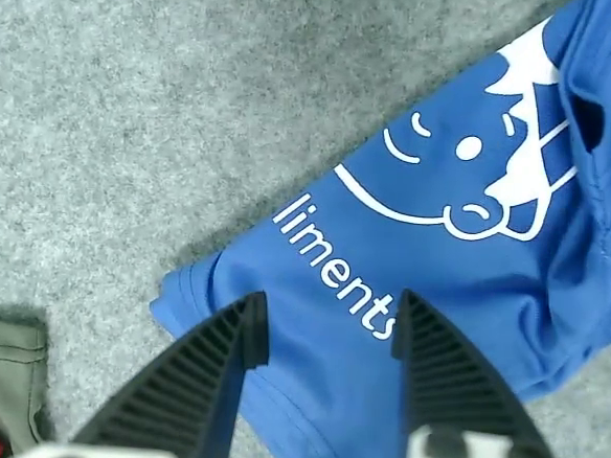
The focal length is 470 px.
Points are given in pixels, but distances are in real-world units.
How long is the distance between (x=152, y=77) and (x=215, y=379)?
0.524ft

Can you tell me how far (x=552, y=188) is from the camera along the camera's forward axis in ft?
0.69

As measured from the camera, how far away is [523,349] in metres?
0.22

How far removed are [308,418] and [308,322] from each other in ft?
0.15

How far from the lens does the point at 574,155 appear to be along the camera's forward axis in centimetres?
20.5

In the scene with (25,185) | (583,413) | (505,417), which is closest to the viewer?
(505,417)

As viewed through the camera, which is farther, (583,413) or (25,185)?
(583,413)

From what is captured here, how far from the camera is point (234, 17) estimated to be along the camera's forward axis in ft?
0.68

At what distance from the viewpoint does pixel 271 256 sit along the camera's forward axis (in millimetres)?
209

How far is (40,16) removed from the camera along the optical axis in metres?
0.21

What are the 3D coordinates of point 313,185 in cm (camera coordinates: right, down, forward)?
(0.3, -1.9, 20.7)

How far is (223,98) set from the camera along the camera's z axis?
0.21 metres

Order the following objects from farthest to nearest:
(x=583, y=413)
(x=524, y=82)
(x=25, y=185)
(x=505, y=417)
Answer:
(x=583, y=413)
(x=25, y=185)
(x=524, y=82)
(x=505, y=417)

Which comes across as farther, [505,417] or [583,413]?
[583,413]

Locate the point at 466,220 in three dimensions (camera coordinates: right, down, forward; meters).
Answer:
(0.072, -0.004, 0.213)

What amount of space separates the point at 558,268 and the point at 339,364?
10.8 centimetres

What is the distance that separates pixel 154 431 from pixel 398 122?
0.527 feet

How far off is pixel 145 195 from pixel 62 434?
5.47 inches

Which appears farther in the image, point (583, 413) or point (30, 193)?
point (583, 413)

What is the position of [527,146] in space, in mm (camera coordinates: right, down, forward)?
(95, -35, 205)

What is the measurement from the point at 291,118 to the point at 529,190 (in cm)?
11.0

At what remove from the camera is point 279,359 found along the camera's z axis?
0.733 ft

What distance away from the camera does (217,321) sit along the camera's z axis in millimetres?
116
